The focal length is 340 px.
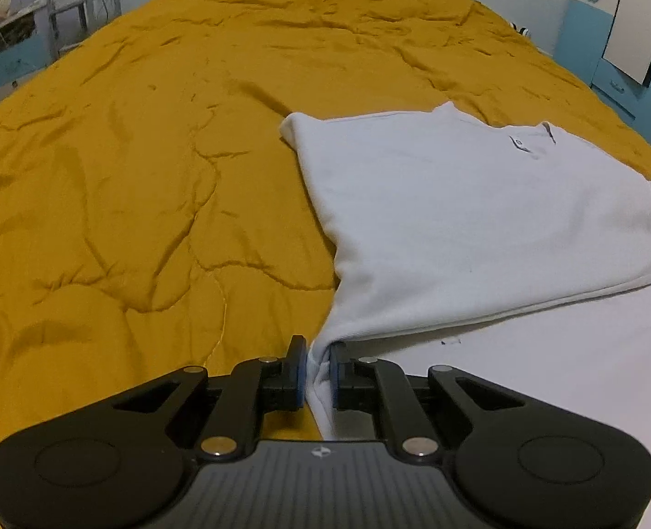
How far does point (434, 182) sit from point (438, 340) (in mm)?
141

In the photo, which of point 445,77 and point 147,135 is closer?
point 147,135

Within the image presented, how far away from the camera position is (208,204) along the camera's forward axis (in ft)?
0.738

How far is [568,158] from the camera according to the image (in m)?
0.335

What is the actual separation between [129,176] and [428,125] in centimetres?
29.0

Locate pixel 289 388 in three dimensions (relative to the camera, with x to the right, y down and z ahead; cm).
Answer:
(-1.1, 3.7, 9.7)

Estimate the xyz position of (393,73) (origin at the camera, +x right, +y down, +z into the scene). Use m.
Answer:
(0.105, -0.293, 0.459)

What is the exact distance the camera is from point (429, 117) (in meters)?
0.337

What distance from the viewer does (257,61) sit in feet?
1.500

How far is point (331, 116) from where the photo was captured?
0.322 m

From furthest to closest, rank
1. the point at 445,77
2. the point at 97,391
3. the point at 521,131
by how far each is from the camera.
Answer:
the point at 445,77, the point at 521,131, the point at 97,391

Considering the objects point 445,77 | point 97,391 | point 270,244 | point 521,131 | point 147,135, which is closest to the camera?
point 97,391

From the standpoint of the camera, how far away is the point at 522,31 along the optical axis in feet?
4.305

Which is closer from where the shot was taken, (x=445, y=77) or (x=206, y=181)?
(x=206, y=181)

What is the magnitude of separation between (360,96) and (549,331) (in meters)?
0.328

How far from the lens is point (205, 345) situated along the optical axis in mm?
153

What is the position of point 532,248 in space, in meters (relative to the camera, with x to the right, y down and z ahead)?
(0.148, -0.011, 0.212)

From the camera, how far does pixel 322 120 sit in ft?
1.040

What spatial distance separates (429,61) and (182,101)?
424mm

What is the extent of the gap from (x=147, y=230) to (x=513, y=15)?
2246 mm

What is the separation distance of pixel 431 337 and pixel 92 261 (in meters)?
0.201

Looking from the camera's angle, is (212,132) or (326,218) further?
(212,132)

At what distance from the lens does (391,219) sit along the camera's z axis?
0.214 m
